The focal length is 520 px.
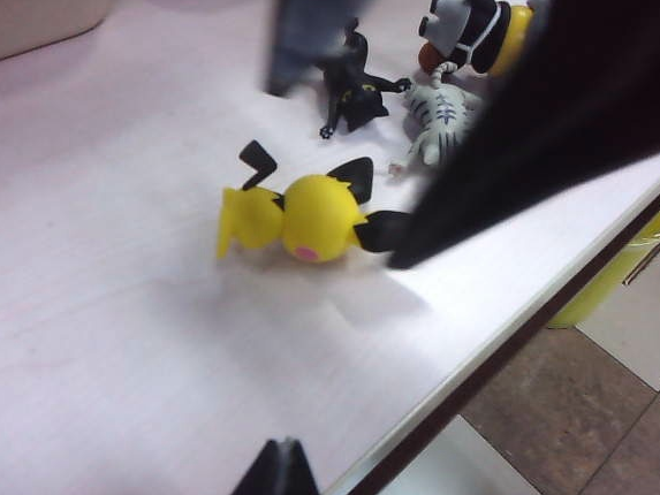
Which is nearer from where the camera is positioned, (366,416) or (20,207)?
(366,416)

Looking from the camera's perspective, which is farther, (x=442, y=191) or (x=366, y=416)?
(x=366, y=416)

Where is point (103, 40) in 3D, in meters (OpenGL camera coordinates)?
(-0.117, 0.106, -0.272)

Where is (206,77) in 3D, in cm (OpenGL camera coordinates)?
(-6.0, 8.3, -25.6)

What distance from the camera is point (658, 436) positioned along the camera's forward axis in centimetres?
87.5

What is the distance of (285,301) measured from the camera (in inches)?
7.14

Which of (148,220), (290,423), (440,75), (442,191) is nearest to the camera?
(442,191)

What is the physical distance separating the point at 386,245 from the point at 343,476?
0.070 metres

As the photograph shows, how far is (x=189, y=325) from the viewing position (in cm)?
17.5

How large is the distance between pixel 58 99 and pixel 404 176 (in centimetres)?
16.3

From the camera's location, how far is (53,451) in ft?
0.494

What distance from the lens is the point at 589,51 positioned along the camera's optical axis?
73mm

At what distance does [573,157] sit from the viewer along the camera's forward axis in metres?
0.091

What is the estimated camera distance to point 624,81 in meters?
0.078

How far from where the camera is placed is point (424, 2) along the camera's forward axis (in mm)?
301

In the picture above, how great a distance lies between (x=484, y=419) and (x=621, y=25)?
3.000 feet

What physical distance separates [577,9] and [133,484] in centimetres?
15.1

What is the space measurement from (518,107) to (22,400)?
16.0 cm

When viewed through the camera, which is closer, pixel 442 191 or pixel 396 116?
pixel 442 191

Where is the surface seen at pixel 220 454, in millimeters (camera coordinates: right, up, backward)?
(-31, -59, -151)

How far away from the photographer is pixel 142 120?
236mm

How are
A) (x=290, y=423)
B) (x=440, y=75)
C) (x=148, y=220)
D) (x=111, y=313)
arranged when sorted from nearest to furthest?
(x=290, y=423) < (x=111, y=313) < (x=148, y=220) < (x=440, y=75)

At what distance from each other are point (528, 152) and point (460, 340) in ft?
0.317
